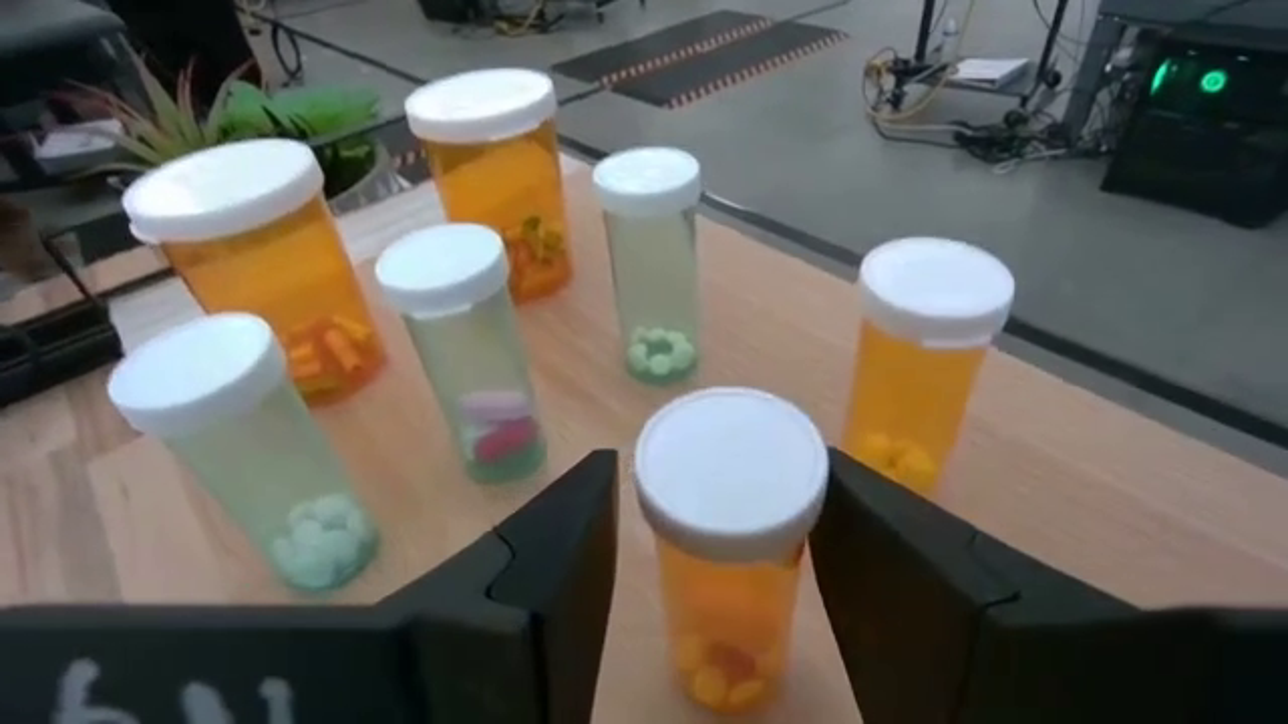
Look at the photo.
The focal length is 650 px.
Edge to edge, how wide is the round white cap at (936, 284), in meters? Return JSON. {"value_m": 0.026}
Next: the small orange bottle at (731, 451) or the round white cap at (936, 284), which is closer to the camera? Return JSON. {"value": "small orange bottle"}
